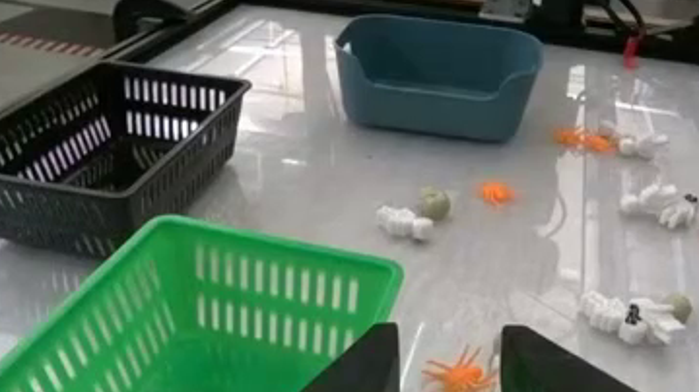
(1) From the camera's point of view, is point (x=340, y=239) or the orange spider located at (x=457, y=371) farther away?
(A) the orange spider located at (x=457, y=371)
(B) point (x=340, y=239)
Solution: (B)
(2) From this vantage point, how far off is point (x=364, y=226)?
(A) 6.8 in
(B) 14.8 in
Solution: (B)
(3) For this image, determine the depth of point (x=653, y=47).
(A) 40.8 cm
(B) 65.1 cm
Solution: (B)
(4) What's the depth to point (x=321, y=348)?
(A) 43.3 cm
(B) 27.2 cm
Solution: (B)
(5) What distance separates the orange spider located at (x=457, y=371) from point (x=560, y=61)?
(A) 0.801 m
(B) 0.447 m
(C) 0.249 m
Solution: (B)
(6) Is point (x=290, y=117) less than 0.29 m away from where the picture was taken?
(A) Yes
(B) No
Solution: (B)
